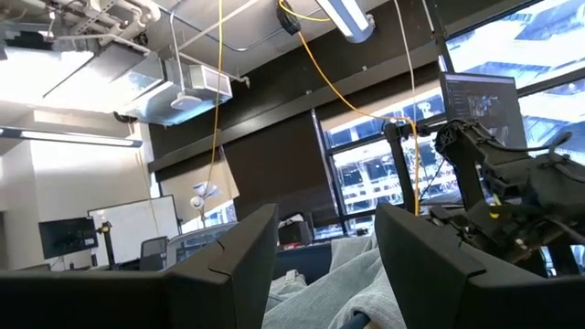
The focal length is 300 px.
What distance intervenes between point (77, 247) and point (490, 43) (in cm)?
413.9

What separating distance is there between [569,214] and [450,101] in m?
0.762

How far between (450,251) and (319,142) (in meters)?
3.265

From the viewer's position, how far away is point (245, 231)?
0.079 meters

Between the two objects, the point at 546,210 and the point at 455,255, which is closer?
the point at 455,255

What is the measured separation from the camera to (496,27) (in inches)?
106.88

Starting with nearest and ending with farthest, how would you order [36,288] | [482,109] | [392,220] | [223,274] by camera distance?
1. [36,288]
2. [223,274]
3. [392,220]
4. [482,109]

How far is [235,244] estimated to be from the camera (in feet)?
0.237

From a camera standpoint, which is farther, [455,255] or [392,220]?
[392,220]

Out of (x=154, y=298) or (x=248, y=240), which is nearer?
(x=154, y=298)

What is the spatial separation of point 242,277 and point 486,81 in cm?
138.5

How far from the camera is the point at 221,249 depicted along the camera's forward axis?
70 millimetres

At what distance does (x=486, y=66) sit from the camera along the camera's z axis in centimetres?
275.9

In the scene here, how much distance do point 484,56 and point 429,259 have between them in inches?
133.43

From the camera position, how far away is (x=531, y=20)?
2616mm

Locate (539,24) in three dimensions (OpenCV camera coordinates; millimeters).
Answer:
(2165, -1272, 2594)

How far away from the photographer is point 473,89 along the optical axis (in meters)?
1.097

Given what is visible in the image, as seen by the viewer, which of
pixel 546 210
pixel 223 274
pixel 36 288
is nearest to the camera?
pixel 36 288

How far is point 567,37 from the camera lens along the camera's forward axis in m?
2.524

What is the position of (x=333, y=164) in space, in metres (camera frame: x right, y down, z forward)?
(0.423, -0.032, 3.311)

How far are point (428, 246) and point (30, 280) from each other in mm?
72

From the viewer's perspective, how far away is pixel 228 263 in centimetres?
6.3

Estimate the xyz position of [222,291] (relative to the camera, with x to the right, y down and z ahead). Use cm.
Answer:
(-1.3, 2.3, 5.4)
